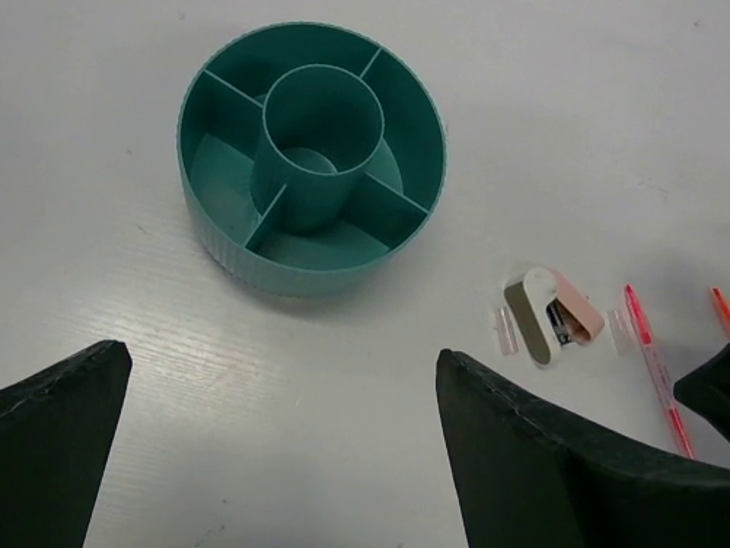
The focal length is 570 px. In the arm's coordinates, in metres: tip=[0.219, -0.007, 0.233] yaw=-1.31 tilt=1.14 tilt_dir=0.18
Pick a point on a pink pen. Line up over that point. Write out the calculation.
Pink pen: pixel (640, 322)
Spot straight below the gripper: (236, 406)
Offset right in the image ≈ 0.294 m
Offset up in the image ≈ 0.063 m
Image right, in the arm's axes = (cos(yaw), sin(yaw)) = (cos(-1.31), sin(-1.31)) = (0.258, -0.966)
Image up, in the arm's axes = (-sin(yaw), cos(yaw)) = (0.966, 0.258)
Move = offset right × image right + offset up × image up = 0.294 × (0.258, -0.966) + 0.063 × (0.966, 0.258) = (0.137, -0.268) m
New position = tip + move = (0.219, -0.007) + (0.137, -0.268) = (0.356, -0.275) m
Length of the move = √(0.137² + (-0.268)²) = 0.301 m
Lined up before moving (within 0.02 m)? 0.301 ≥ 0.02, so no
